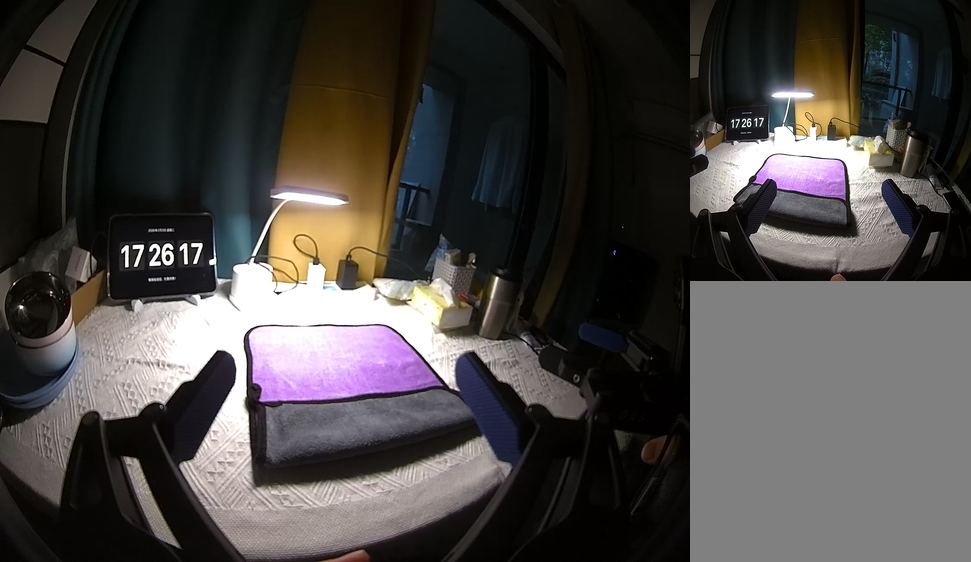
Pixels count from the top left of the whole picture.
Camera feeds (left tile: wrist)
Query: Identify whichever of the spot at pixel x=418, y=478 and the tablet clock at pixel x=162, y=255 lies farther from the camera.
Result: the tablet clock at pixel x=162, y=255
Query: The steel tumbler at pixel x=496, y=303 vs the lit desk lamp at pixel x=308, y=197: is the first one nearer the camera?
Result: no
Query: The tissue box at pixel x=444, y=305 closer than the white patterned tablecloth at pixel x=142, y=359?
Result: no
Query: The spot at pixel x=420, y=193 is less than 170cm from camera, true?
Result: no
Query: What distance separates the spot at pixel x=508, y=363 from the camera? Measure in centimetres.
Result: around 45.1cm
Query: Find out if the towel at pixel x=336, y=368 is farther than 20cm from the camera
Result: yes
